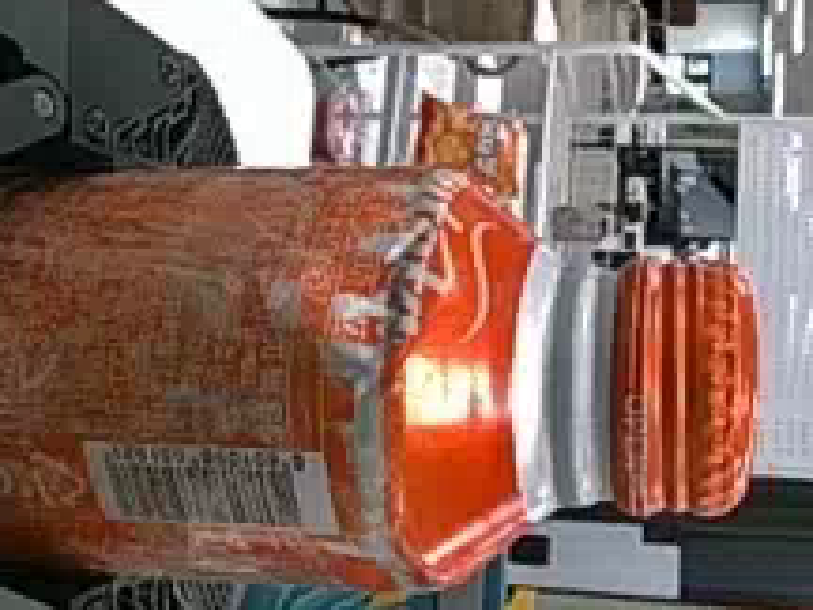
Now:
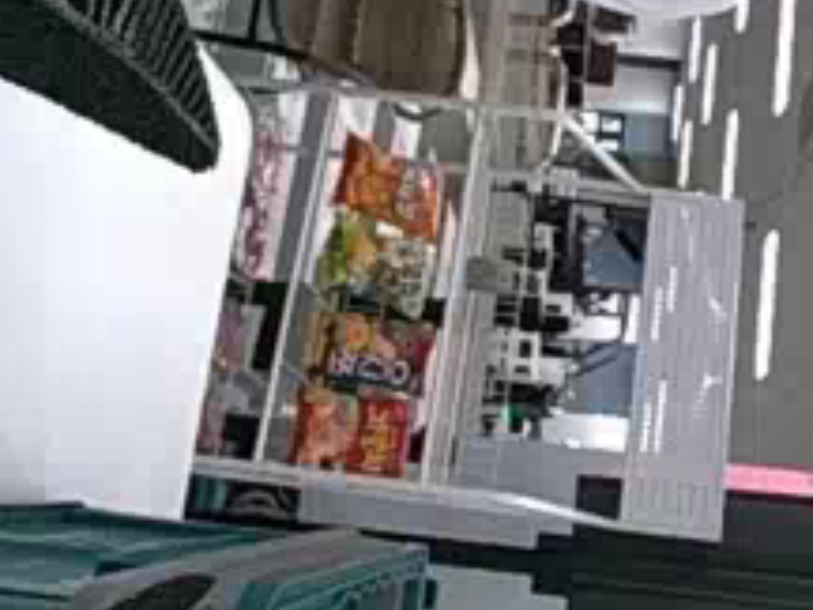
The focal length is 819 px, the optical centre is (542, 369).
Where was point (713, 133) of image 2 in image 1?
[807, 63]
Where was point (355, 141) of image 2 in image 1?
[430, 100]
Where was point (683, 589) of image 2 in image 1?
[801, 531]
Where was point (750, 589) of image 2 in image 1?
out of view
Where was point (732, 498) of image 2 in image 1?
out of view
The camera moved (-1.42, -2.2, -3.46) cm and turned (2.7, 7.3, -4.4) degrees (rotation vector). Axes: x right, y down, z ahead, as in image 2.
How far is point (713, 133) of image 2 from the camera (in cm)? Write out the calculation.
In image 1: (807, 63)
Lens distortion: small
Corrected for the turn = (807, 63) rotated by (-2.7, -7.3, 4.4) degrees = (713, 132)
Parallax in y = 132 - 133 = -1 px, too small to triangulate
Depth ≈ 676.3 cm
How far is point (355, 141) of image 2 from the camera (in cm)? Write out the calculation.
In image 1: (430, 100)
Lens distortion: small
Corrected for the turn = (430, 100) rotated by (-2.7, -7.3, 4.4) degrees = (344, 124)
Parallax in y = 124 - 141 = -17 px
Pixels from centre = 124 - 369 = -245 px
Depth = (focal length * move down - pixels from centre * move ahead) / parallax = (819 * (-2.2) - (-245) * (-3.46)) / (-17) = (-1801.8 - 847.7) / (-17) = -2649.5 / (-17) = 155.9 cm
